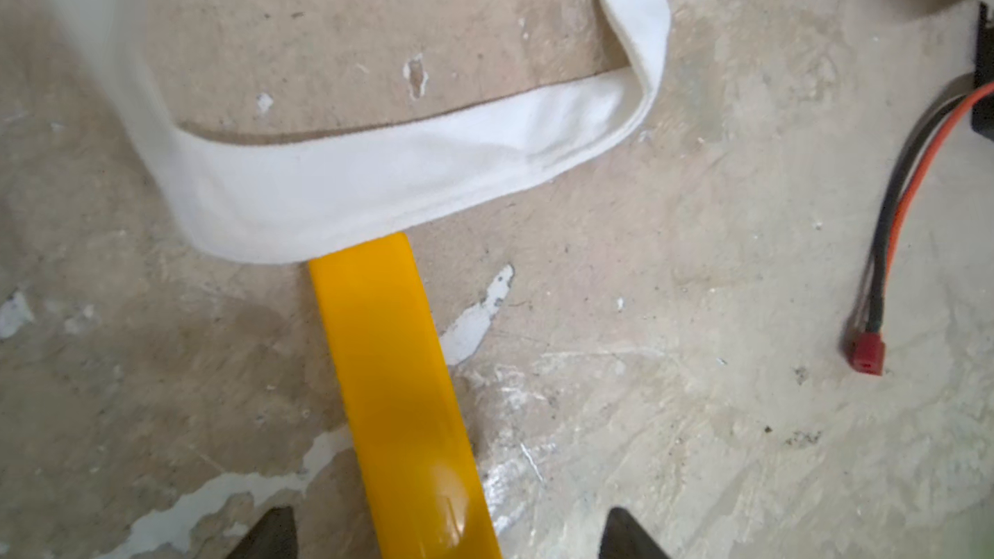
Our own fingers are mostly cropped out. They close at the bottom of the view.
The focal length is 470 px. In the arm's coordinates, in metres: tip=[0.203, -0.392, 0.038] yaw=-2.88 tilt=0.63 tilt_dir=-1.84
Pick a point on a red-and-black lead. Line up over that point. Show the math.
Red-and-black lead: pixel (894, 210)
Going straight down, the gripper lands at: (437, 516)
Offset right in the image ≈ 0.191 m
Offset up in the image ≈ 0.078 m
Image right, in the arm's axes = (cos(yaw), sin(yaw)) = (cos(-2.88), sin(-2.88)) = (-0.966, -0.259)
Image up, in the arm's axes = (-sin(yaw), cos(yaw)) = (0.259, -0.966)
Move = offset right × image right + offset up × image up = 0.191 × (-0.966, -0.259) + 0.078 × (0.259, -0.966) = (-0.164, -0.125) m
Goal = tip + move = (0.203, -0.392) + (-0.164, -0.125) = (0.039, -0.517) m
Length of the move = √((-0.164)² + (-0.125)²) = 0.206 m
Lined up before the move (within 0.02 m)? 0.206 ≥ 0.02, so no
